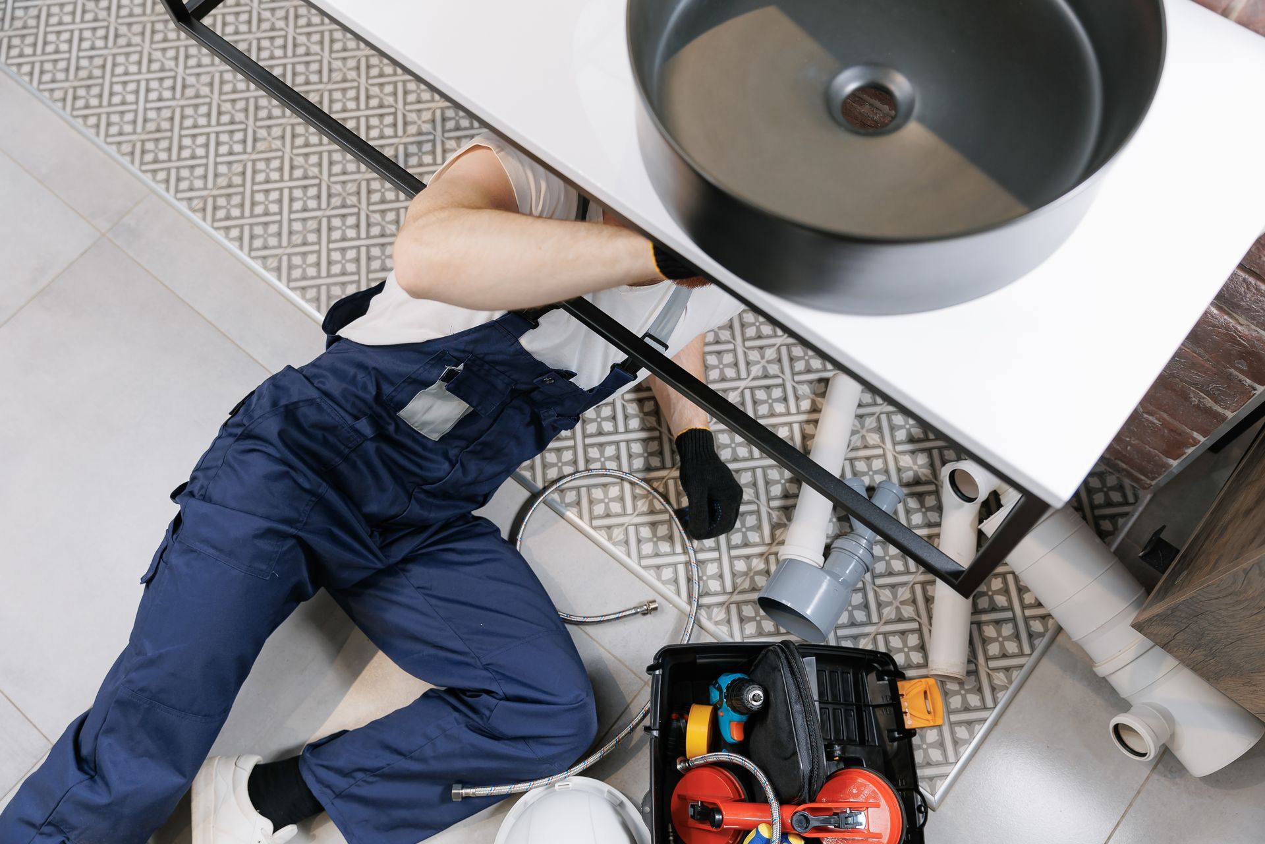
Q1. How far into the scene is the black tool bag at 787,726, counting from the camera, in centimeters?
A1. 129.2 centimeters

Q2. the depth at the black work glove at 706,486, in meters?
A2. 1.553 meters

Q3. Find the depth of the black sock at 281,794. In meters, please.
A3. 1.488 meters

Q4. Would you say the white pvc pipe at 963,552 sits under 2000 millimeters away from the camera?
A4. yes

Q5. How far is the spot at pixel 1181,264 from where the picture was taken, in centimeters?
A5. 93.7 centimeters

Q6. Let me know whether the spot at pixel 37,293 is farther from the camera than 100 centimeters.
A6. yes

